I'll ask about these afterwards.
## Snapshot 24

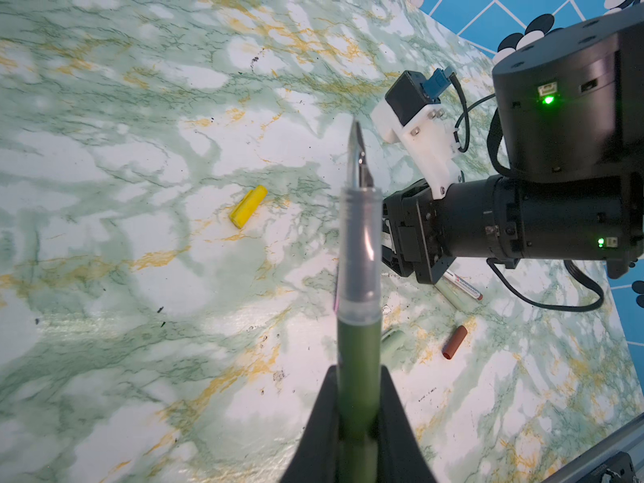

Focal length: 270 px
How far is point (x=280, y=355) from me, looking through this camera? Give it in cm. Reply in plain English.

In camera coordinates, point (x=280, y=355) has a depth of 24 cm.

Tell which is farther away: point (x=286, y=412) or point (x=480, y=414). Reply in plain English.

Between point (x=286, y=412) and point (x=480, y=414), the one lying at greater depth is point (x=480, y=414).

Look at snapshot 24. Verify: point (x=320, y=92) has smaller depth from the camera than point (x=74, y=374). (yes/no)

No

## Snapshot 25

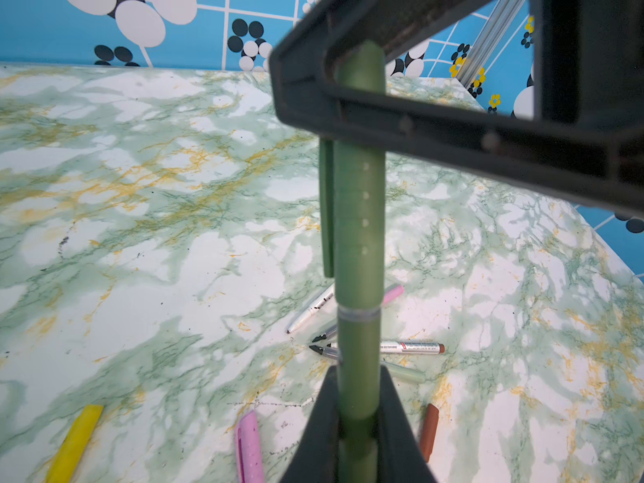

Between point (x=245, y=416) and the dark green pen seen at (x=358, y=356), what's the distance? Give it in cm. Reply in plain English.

The actual distance between point (x=245, y=416) and the dark green pen seen at (x=358, y=356) is close to 21 cm.

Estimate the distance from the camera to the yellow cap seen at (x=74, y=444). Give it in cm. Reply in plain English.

The photo places the yellow cap seen at (x=74, y=444) at a depth of 21 cm.

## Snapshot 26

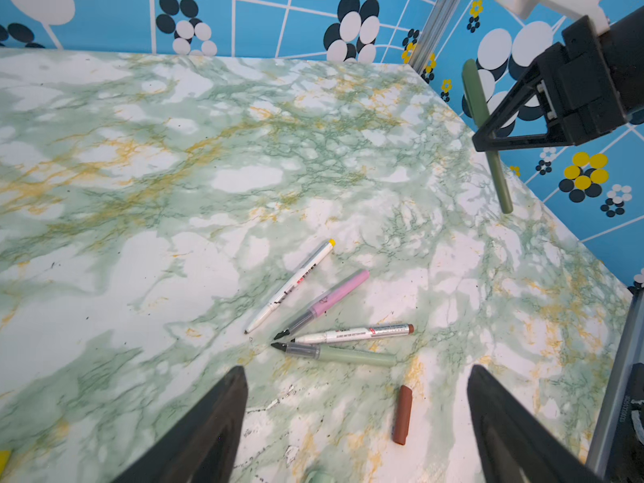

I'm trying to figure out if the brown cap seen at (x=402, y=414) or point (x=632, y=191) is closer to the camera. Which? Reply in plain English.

Of the brown cap seen at (x=402, y=414) and point (x=632, y=191), the one in front from the camera's view is the brown cap seen at (x=402, y=414).

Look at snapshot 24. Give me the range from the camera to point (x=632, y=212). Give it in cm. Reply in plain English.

Along the camera's viewing axis, point (x=632, y=212) is 12 cm out.

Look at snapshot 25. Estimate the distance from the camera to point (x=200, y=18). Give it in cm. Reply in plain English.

The camera sees point (x=200, y=18) at a depth of 41 cm.

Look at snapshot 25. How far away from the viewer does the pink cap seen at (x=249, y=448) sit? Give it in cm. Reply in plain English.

The pink cap seen at (x=249, y=448) sits 22 cm from the camera.

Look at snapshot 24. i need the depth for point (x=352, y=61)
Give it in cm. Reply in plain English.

The estimated depth of point (x=352, y=61) from the camera is 35 cm.

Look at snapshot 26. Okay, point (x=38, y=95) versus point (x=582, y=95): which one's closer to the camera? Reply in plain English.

In the comparison between point (x=38, y=95) and point (x=582, y=95), the closer to the camera is point (x=582, y=95).

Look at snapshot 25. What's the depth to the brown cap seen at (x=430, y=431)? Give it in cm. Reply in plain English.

The camera is separated from the brown cap seen at (x=430, y=431) by 25 cm.

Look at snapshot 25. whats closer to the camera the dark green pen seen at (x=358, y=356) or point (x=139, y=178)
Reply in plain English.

Looking at the dark green pen seen at (x=358, y=356) and point (x=139, y=178), the camera sits closer to the dark green pen seen at (x=358, y=356).

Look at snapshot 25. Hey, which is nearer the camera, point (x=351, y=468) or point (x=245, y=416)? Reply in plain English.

Point (x=351, y=468) and point (x=245, y=416) differ in depth, and the closer of them is point (x=351, y=468).

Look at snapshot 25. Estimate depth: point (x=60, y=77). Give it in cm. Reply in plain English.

The camera sees point (x=60, y=77) at a depth of 37 cm.

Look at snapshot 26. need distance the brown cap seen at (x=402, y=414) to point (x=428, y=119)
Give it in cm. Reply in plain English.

Measured in 3D, the distance from the brown cap seen at (x=402, y=414) to point (x=428, y=119) is 54 cm.

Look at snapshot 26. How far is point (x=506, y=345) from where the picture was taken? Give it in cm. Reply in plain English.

The camera sees point (x=506, y=345) at a depth of 32 cm.

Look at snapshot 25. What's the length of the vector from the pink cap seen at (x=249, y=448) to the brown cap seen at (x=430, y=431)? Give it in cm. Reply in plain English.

The pink cap seen at (x=249, y=448) and the brown cap seen at (x=430, y=431) are 16 cm apart.

